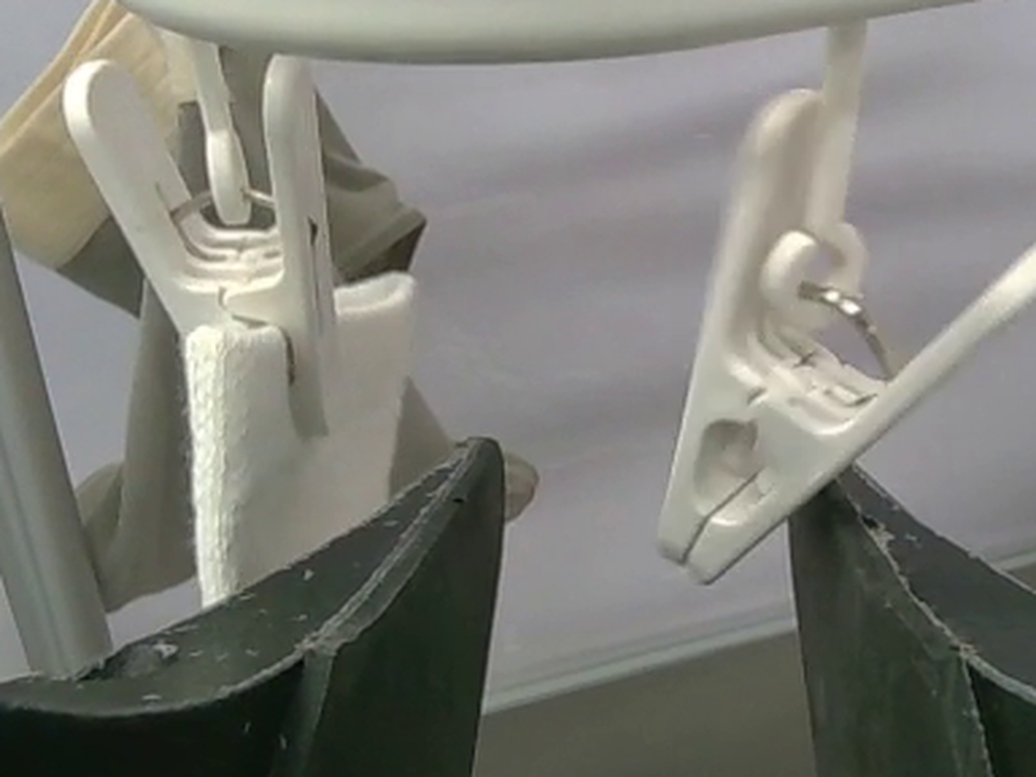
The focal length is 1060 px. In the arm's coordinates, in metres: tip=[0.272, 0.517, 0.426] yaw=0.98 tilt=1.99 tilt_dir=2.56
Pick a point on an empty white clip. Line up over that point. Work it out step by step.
Empty white clip: at (794, 365)
Spot straight below the gripper: below the image
Offset right in the image ≈ 0.016 m
Offset up in the image ≈ -0.027 m (as if seen from straight overhead; perspective puts the point's pixel above the landing spot)
Image right, in the arm's axes = (cos(yaw), sin(yaw)) = (cos(0.98), sin(0.98)) = (0.557, 0.830)
Image up, in the arm's axes = (-sin(yaw), cos(yaw)) = (-0.830, 0.557)
Move = offset right × image right + offset up × image up = 0.016 × (0.557, 0.830) + (-0.027) × (-0.830, 0.557) = (0.031, -0.002) m
Goal = tip + move = (0.272, 0.517) + (0.031, -0.002) = (0.303, 0.515) m
Length of the move = √(0.031² + (-0.002)²) = 0.031 m
Lined up to begin with (within 0.02 m)? 0.031 ≥ 0.02, so no
